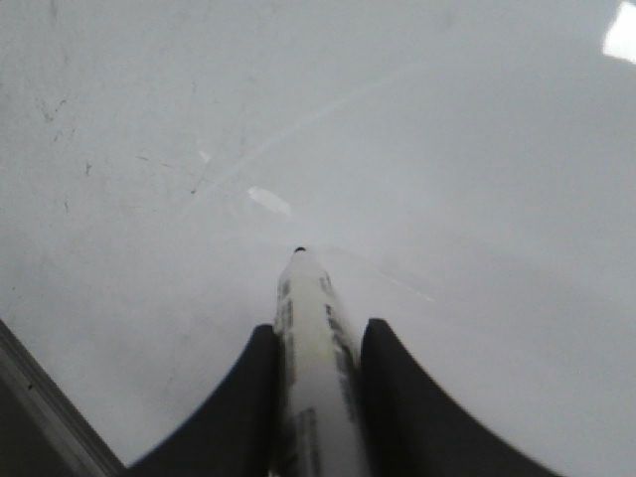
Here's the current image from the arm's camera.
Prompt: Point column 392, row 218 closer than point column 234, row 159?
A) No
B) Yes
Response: B

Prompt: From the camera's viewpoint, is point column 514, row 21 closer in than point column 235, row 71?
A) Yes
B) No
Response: A

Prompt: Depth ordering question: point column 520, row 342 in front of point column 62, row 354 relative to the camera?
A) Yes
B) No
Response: A

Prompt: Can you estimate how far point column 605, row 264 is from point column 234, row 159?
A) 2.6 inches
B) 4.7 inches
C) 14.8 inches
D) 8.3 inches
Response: B

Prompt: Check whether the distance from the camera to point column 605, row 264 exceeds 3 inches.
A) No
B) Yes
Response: B

